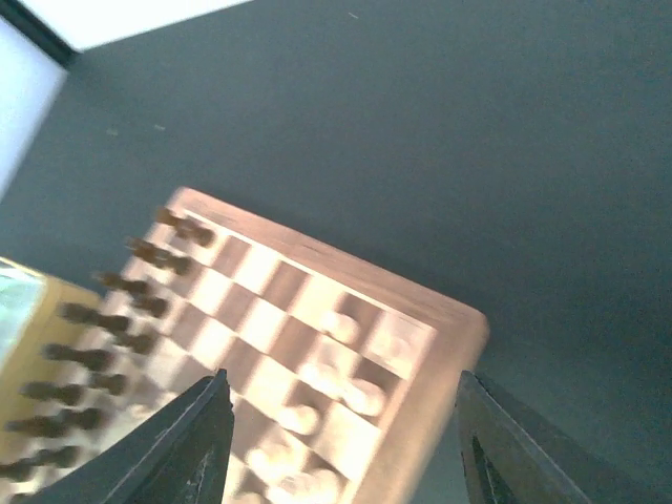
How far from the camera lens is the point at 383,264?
0.292 meters

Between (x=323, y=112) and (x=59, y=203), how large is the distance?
353mm

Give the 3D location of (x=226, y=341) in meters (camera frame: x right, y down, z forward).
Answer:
(-0.074, 0.062, 0.287)

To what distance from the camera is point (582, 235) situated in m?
0.249

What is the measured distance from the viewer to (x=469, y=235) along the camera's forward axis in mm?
277

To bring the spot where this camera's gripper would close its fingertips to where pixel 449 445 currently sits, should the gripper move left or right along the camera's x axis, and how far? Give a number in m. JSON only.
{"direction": "right", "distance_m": 0.064}

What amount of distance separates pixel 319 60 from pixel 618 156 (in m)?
0.282

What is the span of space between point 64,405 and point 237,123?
0.297 m

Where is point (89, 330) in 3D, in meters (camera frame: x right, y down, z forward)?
(-0.207, 0.066, 0.349)

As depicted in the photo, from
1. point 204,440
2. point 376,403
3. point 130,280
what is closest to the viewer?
point 204,440

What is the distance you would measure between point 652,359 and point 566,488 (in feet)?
0.699

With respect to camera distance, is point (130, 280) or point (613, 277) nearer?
point (613, 277)

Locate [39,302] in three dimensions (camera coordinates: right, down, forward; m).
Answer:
(-0.244, 0.041, 0.339)

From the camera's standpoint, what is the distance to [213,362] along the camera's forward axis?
285mm

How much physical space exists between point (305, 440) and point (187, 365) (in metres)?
0.106

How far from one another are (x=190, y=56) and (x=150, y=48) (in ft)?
0.320

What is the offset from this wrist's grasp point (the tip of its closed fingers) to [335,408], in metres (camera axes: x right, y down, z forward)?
(-0.001, 0.058, 0.144)

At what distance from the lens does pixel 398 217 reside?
0.303 m

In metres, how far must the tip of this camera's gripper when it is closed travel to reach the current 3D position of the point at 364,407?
0.140

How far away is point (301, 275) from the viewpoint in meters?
0.286

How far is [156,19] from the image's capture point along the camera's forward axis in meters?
0.617

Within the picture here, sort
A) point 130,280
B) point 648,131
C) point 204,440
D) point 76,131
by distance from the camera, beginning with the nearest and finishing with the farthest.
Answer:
1. point 204,440
2. point 648,131
3. point 130,280
4. point 76,131

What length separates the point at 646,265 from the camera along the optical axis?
0.229 meters

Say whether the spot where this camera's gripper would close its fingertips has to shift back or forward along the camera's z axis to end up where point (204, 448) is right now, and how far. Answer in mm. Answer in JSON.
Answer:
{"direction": "back", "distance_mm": 18}

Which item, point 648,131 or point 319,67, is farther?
point 319,67

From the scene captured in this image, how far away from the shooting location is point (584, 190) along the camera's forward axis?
0.851ft

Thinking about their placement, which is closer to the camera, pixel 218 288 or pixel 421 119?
pixel 218 288
